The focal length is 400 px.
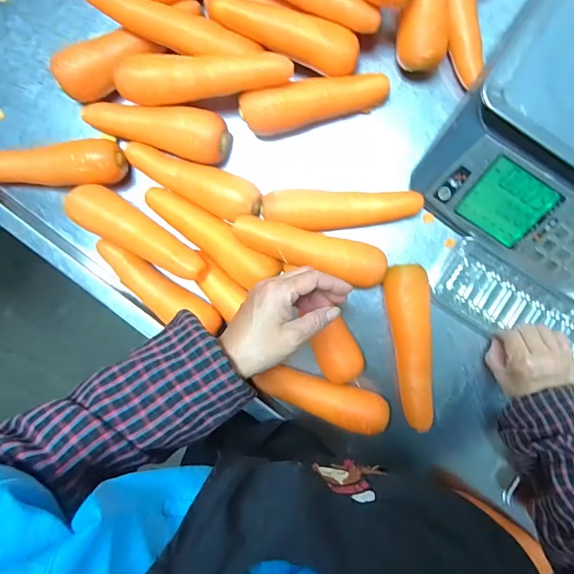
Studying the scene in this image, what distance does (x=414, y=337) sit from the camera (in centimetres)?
48.5

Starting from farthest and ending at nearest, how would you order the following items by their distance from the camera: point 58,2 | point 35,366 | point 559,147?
1. point 35,366
2. point 58,2
3. point 559,147

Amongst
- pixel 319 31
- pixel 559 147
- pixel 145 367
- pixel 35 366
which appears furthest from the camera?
pixel 35 366

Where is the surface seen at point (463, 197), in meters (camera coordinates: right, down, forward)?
(0.222, -0.112, 0.475)

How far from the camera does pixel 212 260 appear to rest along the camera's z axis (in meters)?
0.50

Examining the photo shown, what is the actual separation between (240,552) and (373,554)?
0.212ft

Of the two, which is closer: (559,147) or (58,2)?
(559,147)

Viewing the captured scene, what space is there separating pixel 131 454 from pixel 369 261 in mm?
306

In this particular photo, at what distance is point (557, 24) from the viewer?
1.299 feet

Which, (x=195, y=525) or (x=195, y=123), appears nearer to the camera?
(x=195, y=525)

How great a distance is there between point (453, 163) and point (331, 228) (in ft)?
0.55

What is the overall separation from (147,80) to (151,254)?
0.643ft

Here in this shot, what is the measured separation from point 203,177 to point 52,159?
7.06 inches

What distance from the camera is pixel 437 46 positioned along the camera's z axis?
1.516 feet

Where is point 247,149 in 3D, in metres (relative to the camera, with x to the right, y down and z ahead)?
(-0.055, -0.204, 0.592)

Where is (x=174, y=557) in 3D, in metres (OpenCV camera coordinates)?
(-0.053, 0.130, 0.206)

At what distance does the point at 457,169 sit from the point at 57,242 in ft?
1.67

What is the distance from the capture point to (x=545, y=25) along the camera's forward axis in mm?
398

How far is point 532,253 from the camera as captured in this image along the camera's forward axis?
476 millimetres

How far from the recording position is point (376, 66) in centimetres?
51.7

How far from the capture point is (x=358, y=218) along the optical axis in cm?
48.8

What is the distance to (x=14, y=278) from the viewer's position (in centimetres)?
169.3
